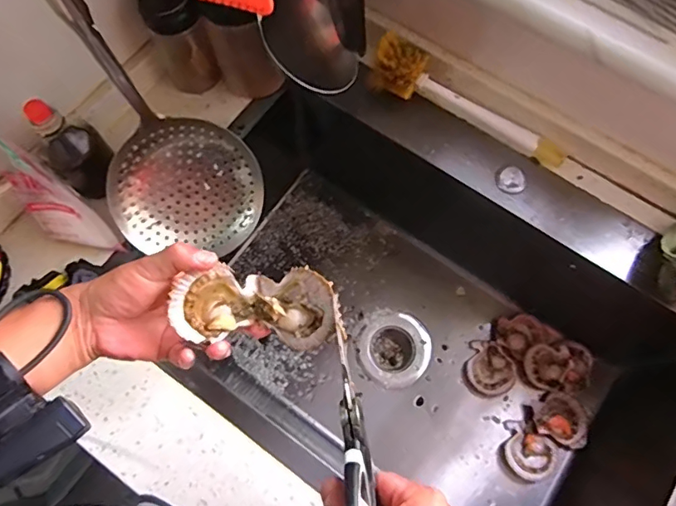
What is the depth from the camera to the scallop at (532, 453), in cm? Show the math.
Opposite edges: (502, 456), (556, 456)
Physical span parallel to the image plane ≈ 7.6 cm
Span in pixels = 556 − 502 = 54 px
Focal length ≈ 490 px
Distance = focal length × physical span / span in pixels = 490 × 7.6 / 54 = 69.0 cm
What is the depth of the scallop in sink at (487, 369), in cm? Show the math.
Opposite edges: (490, 340), (490, 398)
Physical span parallel to the image plane ≈ 8.5 cm
Span in pixels = 398 − 340 = 58 px
Distance = focal length × physical span / span in pixels = 490 × 8.5 / 58 = 71.8 cm
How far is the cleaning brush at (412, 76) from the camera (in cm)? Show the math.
Opposite edges: (374, 50), (559, 167)
Physical span parallel to the image plane ≈ 26.3 cm
Span in pixels = √((559 − 374)² + (167 − 50)²) = 219 px
Distance = focal length × physical span / span in pixels = 490 × 26.3 / 219 = 58.8 cm
